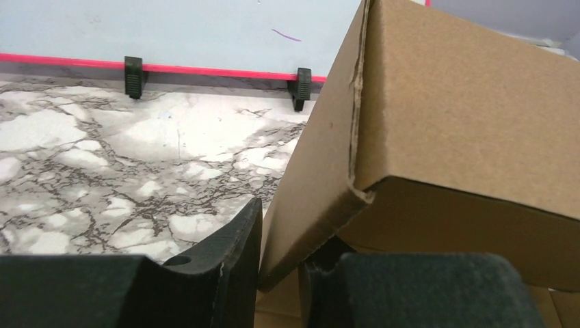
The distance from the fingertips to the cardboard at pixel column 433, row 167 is 4 in.
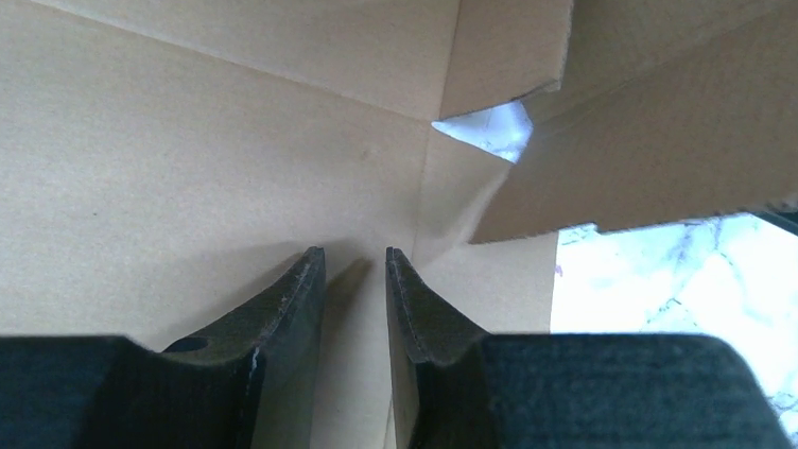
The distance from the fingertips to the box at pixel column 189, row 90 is 3 in.
